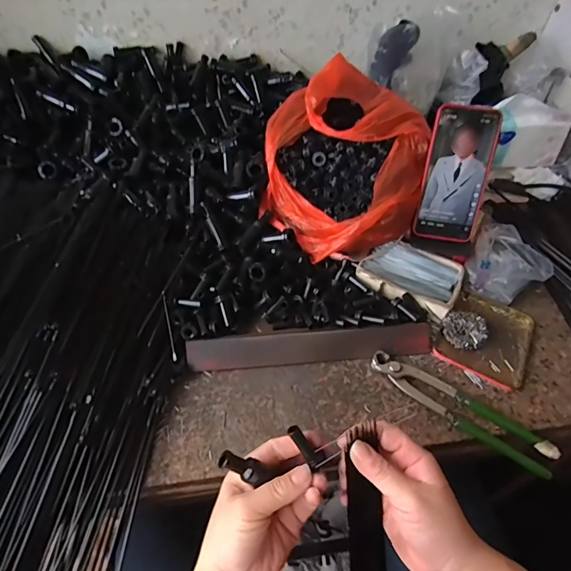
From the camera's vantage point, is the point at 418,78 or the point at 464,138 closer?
the point at 464,138

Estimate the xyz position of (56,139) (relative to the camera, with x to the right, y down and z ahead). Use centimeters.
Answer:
(-34.9, -22.2, 60.9)

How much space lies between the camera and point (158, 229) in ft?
1.67

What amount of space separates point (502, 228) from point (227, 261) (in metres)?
0.40

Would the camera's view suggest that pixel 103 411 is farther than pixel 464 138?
No

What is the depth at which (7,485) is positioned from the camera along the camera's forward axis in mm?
342

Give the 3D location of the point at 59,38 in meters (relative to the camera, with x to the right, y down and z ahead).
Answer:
(-0.371, -0.405, 0.656)

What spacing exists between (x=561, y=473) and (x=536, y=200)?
815 mm

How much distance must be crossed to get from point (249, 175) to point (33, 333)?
0.32m

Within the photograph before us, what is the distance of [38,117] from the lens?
2.001ft

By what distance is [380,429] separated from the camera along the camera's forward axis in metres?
0.32

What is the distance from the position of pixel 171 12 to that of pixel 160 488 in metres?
0.70

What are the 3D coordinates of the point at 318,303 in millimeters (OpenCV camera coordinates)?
(42, 22, 510)

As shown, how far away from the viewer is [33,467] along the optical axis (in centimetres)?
35.2

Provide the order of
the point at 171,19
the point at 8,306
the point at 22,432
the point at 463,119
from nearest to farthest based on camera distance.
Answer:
the point at 22,432
the point at 8,306
the point at 463,119
the point at 171,19

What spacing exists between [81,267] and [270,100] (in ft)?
1.40

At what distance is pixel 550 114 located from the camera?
0.65 m

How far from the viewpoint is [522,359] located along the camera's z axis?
0.48 m

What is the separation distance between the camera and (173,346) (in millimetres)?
442

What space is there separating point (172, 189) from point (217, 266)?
12.8 centimetres

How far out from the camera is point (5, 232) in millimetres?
469

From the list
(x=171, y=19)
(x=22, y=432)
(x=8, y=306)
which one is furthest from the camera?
(x=171, y=19)
